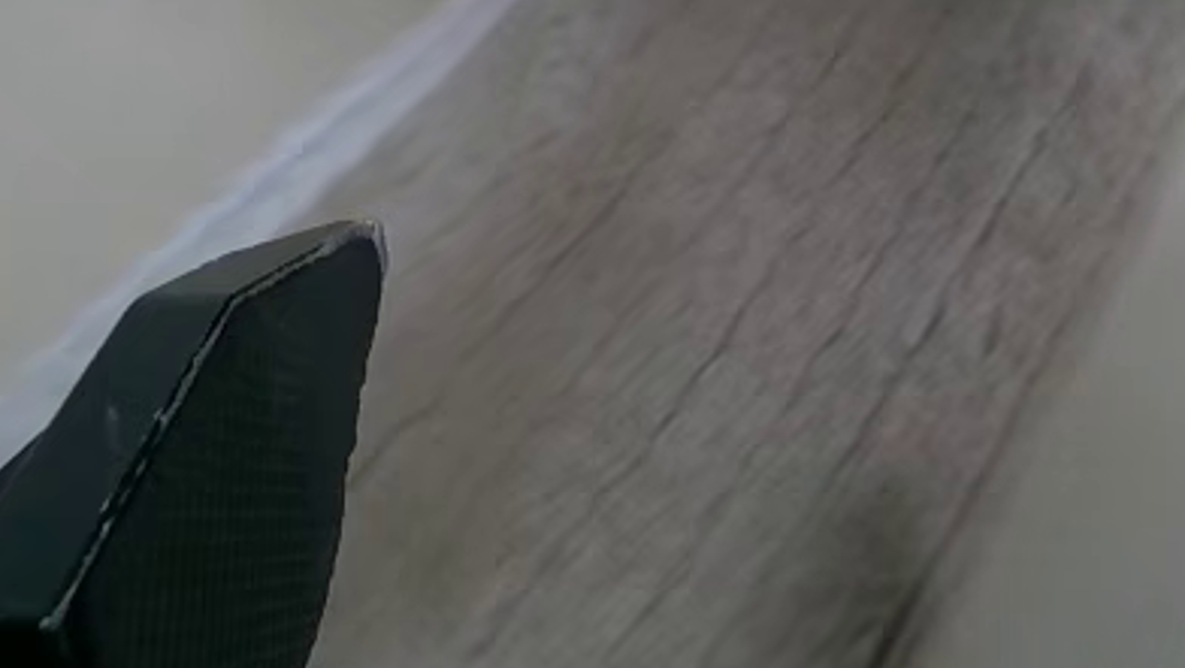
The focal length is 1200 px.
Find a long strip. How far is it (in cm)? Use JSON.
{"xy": [781, 340], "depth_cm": 14.4}
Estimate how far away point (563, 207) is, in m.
0.158
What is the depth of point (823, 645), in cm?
12.1
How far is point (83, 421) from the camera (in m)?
0.065
